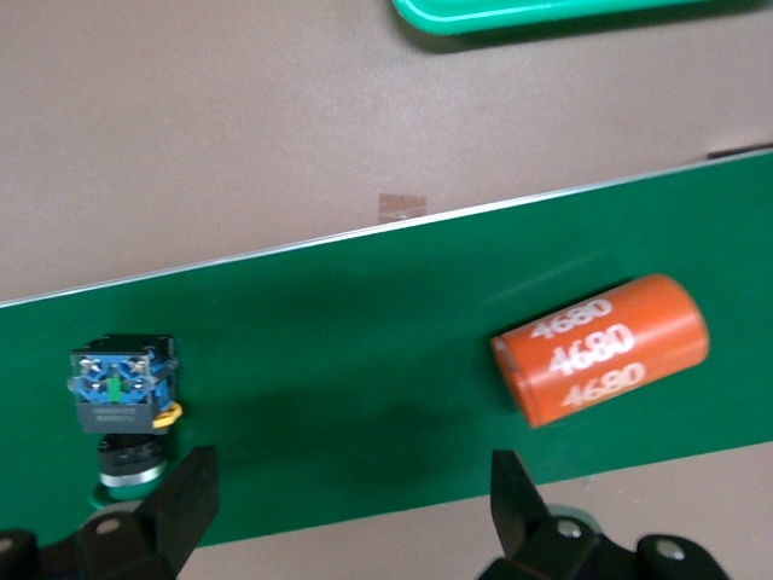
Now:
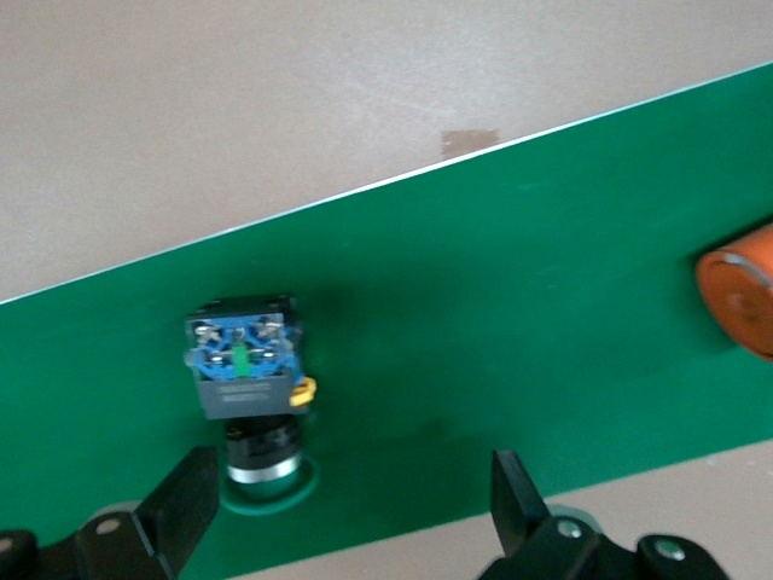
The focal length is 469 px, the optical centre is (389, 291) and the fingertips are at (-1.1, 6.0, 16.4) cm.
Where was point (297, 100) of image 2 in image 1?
[256, 155]
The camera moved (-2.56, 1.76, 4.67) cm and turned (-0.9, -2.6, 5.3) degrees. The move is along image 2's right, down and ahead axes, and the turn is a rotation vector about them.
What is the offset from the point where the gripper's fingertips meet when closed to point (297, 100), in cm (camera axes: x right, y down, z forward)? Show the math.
Match in image 1: (256, 155)
Lens distortion: small
Corrected for the turn = (256, 155) rotated by (0.9, 2.6, -5.3) degrees = (266, 161)
Parallax in y = 161 - 100 = 61 px
Pixels from centre = 161 - 291 = -130 px
Depth = (focal length * move down - pixels from centre * move ahead) / parallax = (469 * 1.76 - (-130) * 4.67) / 61 = (825.44 - (-607.1)) / 61 = 1432.54 / 61 = 23.5 cm
Right of the camera = (x - centre x) * depth / focal length = (297 - 389) * 23.5 / 469 = -4.6 cm
Down from the camera = (y - centre y) * depth / focal length = (100 - 291) * 23.5 / 469 = -9.6 cm
From the fingertips = (right, down, depth) - fingertips = (-4.6, -9.6, 23.5) - (-1.1, 6.0, 16.4) = (-3.5, -15.6, 7.1) cm
Would the fingertips close on that exact spot? no
